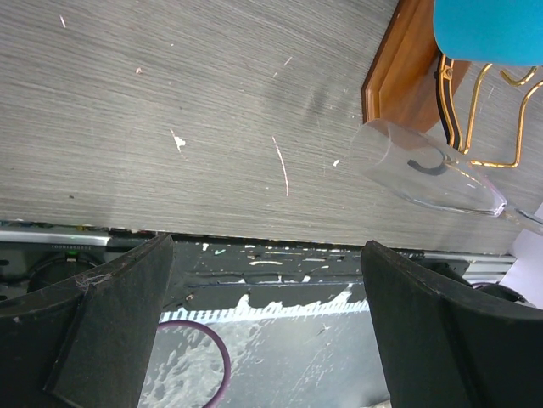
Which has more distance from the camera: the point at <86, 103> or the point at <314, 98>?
The point at <314, 98>.

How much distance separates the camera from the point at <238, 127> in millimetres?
328mm.

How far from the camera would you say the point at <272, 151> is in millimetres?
358mm.

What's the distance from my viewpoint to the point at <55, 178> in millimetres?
280mm.

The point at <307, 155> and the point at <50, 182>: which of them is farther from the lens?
The point at <307, 155>.

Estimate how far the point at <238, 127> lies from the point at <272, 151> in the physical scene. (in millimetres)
49mm.

